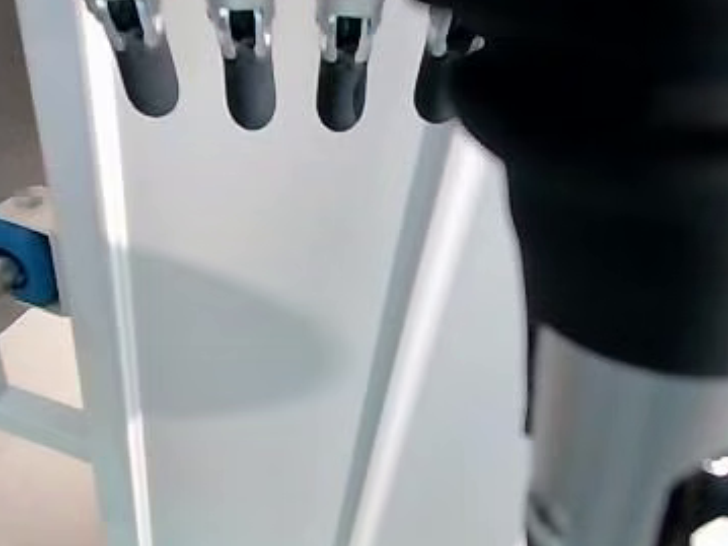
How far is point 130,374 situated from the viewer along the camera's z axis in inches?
10.80

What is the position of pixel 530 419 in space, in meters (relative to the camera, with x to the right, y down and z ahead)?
(0.021, 0.019, 0.080)

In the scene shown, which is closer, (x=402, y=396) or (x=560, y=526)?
(x=560, y=526)

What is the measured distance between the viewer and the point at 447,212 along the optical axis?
0.195 metres

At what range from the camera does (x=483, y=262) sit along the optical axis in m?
0.199

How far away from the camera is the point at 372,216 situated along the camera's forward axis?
20.5 cm

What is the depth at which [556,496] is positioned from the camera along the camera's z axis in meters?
0.079

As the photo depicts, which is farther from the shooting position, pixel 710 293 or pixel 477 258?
pixel 477 258

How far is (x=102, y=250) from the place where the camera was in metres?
0.246

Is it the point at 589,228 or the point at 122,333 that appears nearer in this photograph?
the point at 589,228

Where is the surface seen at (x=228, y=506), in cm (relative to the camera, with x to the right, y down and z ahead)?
(-6.6, 11.4, 29.4)

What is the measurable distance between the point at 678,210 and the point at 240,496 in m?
0.272

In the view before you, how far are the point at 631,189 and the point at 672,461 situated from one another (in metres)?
0.031

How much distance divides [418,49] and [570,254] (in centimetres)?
13.1

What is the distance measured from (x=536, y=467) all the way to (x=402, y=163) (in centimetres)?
12.7

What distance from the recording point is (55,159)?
0.245m

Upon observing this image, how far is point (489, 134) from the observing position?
0.064 metres

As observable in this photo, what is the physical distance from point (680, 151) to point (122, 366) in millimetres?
262

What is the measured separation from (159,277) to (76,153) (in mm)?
55

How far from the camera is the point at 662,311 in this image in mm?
60

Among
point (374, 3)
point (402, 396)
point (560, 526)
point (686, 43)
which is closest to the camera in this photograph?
point (686, 43)

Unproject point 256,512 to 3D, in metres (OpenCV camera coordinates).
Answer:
(-0.051, 0.114, 0.289)

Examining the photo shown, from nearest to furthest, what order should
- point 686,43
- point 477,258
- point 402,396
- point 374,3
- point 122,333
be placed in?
point 686,43 < point 374,3 < point 477,258 < point 402,396 < point 122,333
